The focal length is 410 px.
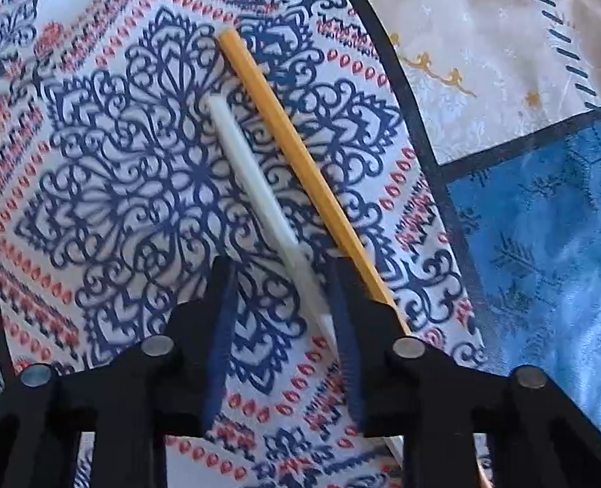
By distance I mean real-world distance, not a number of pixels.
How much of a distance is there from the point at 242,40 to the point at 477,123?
9.6 centimetres

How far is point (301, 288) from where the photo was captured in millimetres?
130

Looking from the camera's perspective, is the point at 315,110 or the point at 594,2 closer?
the point at 315,110

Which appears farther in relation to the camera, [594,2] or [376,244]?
[594,2]

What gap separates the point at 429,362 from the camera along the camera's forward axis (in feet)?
0.25

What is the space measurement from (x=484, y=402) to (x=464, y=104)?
0.377ft

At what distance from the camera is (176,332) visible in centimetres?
8.7

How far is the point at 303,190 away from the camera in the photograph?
0.13m

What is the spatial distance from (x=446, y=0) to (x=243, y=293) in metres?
0.15

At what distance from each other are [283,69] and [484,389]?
120mm

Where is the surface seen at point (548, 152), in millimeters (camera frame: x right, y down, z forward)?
(103, -33, 144)

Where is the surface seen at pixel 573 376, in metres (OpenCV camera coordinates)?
(0.110, 0.060, 0.134)

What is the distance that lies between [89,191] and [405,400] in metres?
0.12

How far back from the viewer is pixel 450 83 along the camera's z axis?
0.14 m

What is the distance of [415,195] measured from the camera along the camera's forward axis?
13.6 cm

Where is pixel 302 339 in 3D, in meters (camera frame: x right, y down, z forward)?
(0.001, 0.031, 0.129)

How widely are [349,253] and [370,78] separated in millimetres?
64

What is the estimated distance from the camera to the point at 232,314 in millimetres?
108

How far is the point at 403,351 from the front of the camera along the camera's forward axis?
81mm

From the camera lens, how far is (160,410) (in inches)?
2.69
